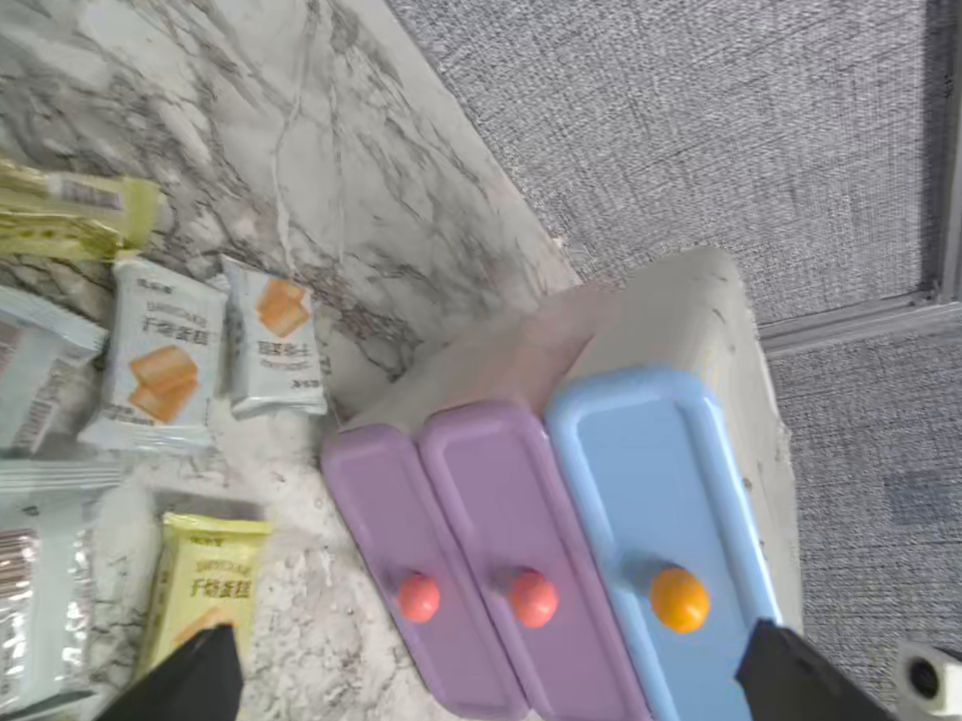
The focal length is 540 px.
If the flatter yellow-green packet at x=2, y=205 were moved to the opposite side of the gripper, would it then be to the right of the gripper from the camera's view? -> yes
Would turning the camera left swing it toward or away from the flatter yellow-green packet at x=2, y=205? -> toward
